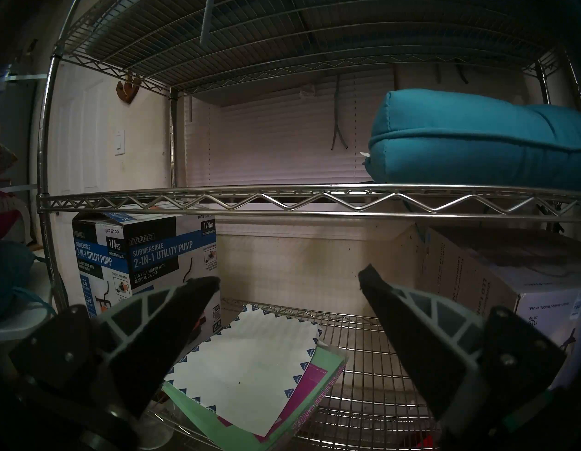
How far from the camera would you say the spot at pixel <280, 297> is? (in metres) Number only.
0.810
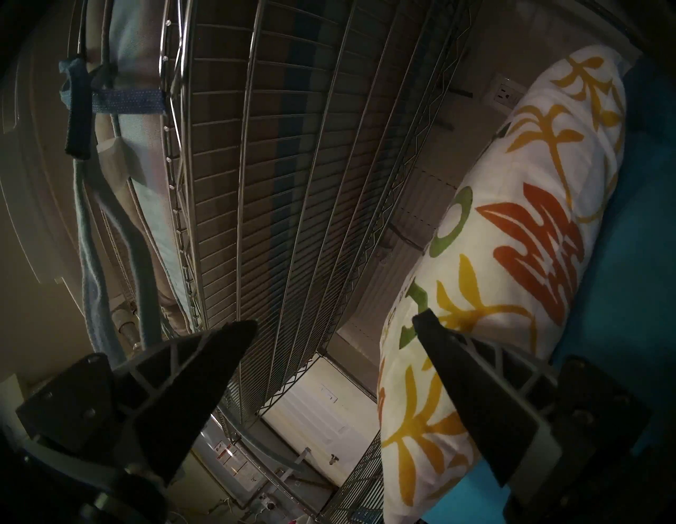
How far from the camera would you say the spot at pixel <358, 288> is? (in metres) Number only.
0.879
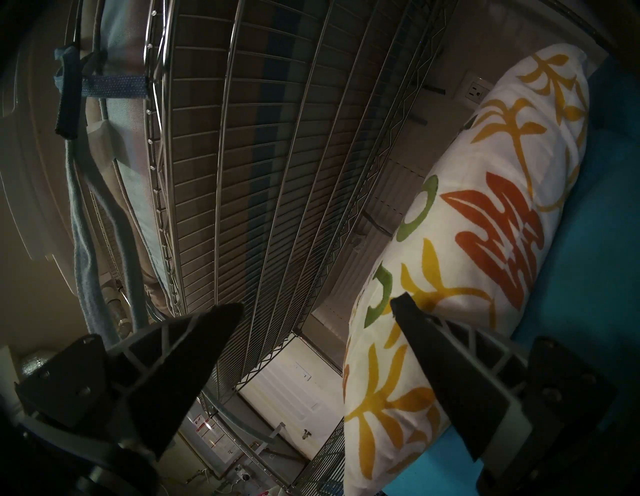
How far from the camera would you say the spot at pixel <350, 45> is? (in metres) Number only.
0.240
